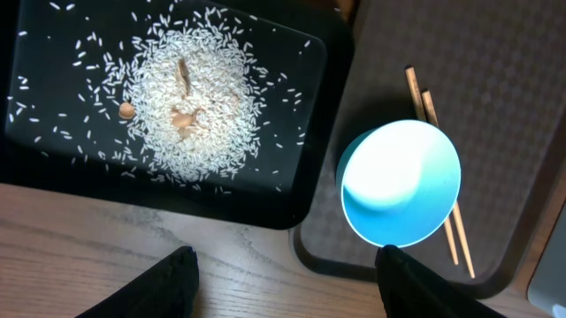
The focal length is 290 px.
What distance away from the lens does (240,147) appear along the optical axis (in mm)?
273

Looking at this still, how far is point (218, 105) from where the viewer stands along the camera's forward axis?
25.3 centimetres

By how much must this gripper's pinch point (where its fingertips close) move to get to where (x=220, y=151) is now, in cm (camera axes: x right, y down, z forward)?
(-5.9, -4.1, 17.4)

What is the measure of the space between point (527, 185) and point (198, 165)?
1.271 feet

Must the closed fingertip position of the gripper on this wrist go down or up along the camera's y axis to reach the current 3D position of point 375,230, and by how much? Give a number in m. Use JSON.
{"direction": "down", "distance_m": 0.037}

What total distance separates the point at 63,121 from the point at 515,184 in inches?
18.98

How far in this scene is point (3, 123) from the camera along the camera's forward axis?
231mm

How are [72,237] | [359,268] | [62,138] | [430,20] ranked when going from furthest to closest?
[359,268]
[430,20]
[72,237]
[62,138]

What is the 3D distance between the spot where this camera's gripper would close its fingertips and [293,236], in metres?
0.202

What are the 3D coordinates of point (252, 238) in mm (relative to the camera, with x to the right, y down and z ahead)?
(-34, 82, 297)

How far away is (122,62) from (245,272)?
23.2 centimetres

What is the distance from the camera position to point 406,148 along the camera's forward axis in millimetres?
295

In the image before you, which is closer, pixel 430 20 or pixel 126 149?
pixel 126 149

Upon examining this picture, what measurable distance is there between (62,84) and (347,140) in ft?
0.846

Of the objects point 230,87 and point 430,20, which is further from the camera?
point 430,20

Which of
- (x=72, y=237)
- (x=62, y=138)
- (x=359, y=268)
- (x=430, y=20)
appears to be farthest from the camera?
(x=359, y=268)

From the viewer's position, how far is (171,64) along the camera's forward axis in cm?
24.6

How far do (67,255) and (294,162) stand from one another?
9.09 inches

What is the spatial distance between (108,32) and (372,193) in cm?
28.6

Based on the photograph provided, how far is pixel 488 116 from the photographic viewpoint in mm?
319

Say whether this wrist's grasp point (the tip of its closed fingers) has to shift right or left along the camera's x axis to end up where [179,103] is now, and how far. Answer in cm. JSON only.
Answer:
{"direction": "left", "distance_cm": 9.0}

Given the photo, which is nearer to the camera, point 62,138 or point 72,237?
point 62,138

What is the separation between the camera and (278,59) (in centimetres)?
26.5

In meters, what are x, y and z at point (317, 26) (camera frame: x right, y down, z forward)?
(0.028, -0.118, 0.253)

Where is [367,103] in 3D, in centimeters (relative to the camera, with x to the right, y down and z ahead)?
(8.3, -5.6, 28.9)

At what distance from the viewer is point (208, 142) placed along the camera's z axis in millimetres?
263

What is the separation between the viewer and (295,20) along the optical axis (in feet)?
0.824
